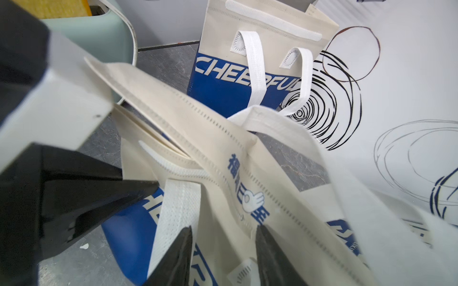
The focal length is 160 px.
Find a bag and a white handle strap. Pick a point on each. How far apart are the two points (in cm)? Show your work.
Bag: pixel (252, 32), depth ≈ 21.3 cm
White handle strap: pixel (247, 46), depth ≈ 20.5 cm
Gap in the image plane ≈ 2.3 cm
Depth gap = 21.3 − 20.5 = 0.8 cm
Straight-line distance = √(gap in the image plane² + depth gap²) = √(2.3² + 0.8²) = 2.4 cm
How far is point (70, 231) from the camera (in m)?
0.108
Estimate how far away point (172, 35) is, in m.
0.547
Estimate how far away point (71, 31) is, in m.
0.214
